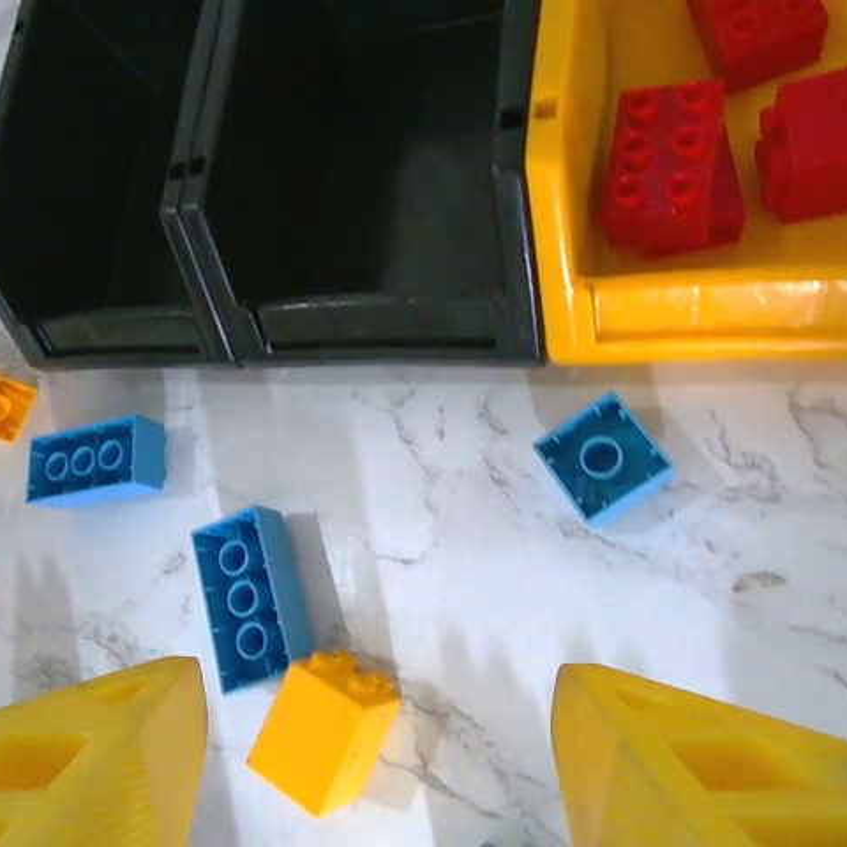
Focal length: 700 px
[request] Which way across the photo must the yellow bin at [729, 309] be dragged so that it reaches the yellow brick at [323, 729]? Answer right or left.
[reply] left
[request] Toward the yellow brick at [323, 729] in the image: is the yellow bin at [729, 309] moved up or down?
[reply] down
